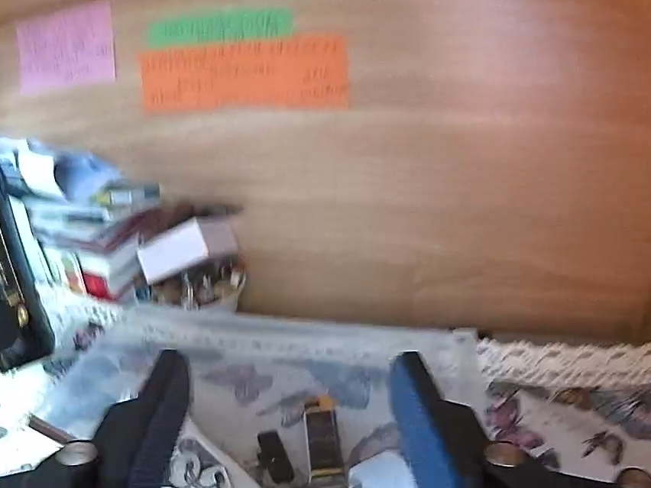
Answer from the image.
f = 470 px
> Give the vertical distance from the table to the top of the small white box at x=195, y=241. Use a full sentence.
Measured up from the table, the highest point of the small white box at x=195, y=241 is at 101 mm.
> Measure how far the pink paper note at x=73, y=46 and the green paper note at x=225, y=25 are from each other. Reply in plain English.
Straight-line distance, the pink paper note at x=73, y=46 to the green paper note at x=225, y=25: 181 mm.
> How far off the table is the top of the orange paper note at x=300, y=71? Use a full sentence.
The top of the orange paper note at x=300, y=71 is 247 mm above the table.
